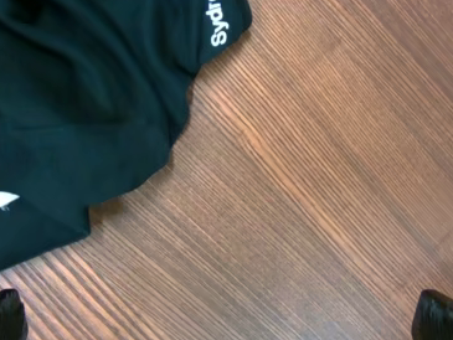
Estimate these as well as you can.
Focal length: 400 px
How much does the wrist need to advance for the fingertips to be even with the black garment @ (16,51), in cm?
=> 12cm
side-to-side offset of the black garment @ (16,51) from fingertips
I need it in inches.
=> left 4in
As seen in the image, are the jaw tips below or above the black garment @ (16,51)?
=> below
